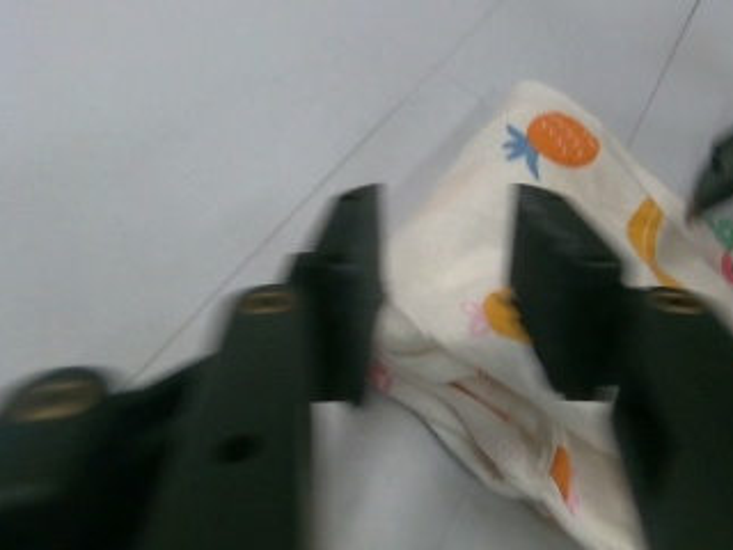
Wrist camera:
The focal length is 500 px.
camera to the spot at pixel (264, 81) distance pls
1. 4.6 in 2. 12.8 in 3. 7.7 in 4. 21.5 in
3. 7.7 in
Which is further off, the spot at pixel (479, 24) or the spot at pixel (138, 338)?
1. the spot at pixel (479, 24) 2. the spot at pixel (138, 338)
1. the spot at pixel (479, 24)
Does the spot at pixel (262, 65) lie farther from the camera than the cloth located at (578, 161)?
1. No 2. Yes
2. Yes
